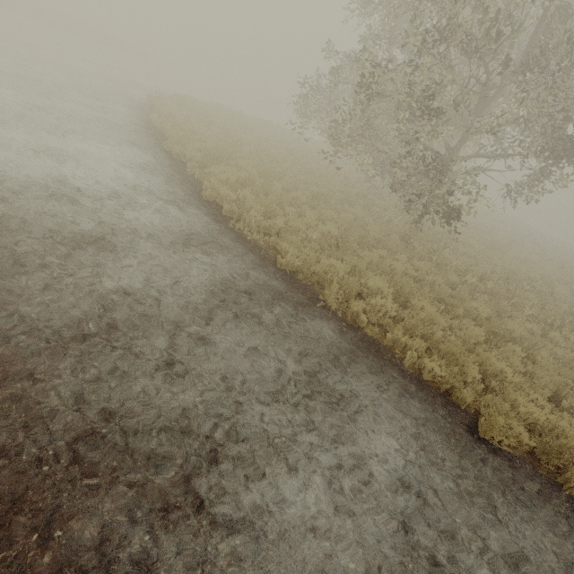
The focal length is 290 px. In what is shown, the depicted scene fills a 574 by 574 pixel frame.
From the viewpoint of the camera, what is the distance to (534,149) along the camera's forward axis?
972 centimetres

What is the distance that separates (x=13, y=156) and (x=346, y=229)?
9.24m

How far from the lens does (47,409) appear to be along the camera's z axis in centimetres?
312

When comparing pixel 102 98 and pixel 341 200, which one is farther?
pixel 102 98

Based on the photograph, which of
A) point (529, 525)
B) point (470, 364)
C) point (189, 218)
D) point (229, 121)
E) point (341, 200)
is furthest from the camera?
point (229, 121)

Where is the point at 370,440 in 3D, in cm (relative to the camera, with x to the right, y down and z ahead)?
(125, 229, 427)

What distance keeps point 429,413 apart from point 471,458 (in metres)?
0.83

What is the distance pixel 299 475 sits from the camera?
3.53 meters

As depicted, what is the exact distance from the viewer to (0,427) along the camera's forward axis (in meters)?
2.86

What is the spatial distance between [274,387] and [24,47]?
28827 millimetres

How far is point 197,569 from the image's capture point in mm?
2572

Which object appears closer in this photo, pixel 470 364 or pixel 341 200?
pixel 470 364

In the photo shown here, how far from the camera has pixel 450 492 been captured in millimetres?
4043

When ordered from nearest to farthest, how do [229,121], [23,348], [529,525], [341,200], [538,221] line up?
[23,348]
[529,525]
[341,200]
[229,121]
[538,221]

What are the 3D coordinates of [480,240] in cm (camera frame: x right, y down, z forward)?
(1183, -283, 1756)

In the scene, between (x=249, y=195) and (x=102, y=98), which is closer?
(x=249, y=195)

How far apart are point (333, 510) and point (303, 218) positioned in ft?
26.5

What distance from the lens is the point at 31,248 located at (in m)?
4.89

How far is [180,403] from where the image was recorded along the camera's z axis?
3709 millimetres

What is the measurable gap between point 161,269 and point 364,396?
176 inches

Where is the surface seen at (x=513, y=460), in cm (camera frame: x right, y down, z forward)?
(385, 295, 488)

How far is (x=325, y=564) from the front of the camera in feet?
9.62

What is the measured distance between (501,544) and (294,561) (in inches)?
115
